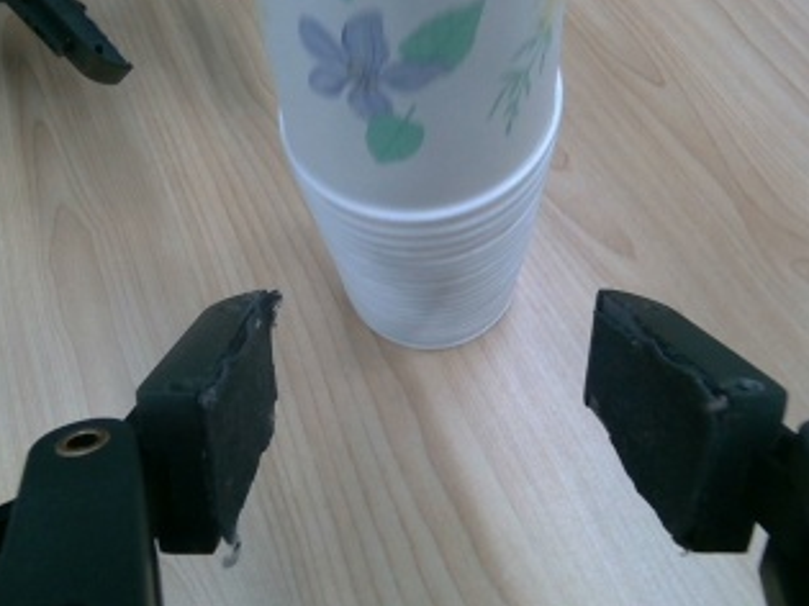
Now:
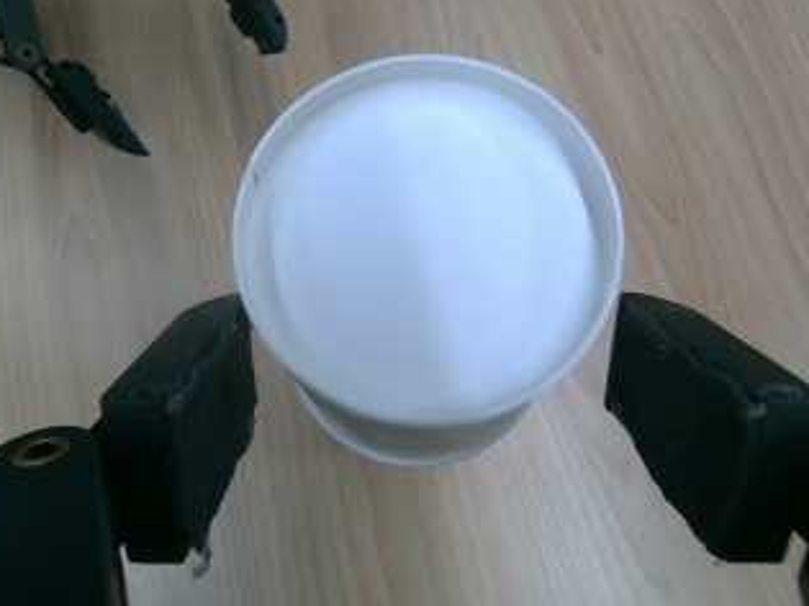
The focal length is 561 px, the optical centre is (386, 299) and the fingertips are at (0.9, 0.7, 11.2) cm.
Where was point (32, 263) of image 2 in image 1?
[21, 252]
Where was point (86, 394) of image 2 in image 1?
[89, 375]
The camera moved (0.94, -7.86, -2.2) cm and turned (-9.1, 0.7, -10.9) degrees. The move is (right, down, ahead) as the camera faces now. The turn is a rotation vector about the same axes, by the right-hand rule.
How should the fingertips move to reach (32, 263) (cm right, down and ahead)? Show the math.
Match in image 1: (21, 252)
Lens distortion: small
With the camera's turn undone = (21, 252) rotated by (9.1, -0.7, 10.9) degrees = (22, 87)
Parallax in y = 87 - 263 = -176 px
Pixels from centre = 87 - 299 = -212 px
Depth = (focal length * move down - pixels from centre * move ahead) / parallax = (561 * (-7.86) - (-212) * (-2.2)) / (-176) = (-4409.46 - 466.4) / (-176) = -4875.86 / (-176) = 27.7 cm
Right of the camera ≈ -17.7 cm
Down from the camera ≈ -1.8 cm
From the fingertips = (right, down, depth) - fingertips = (-17.7, -1.8, 27.7) - (0.9, 0.7, 11.2) = (-18.6, -2.5, 16.5) cm
If I closed now, would that point be between the fingertips? no
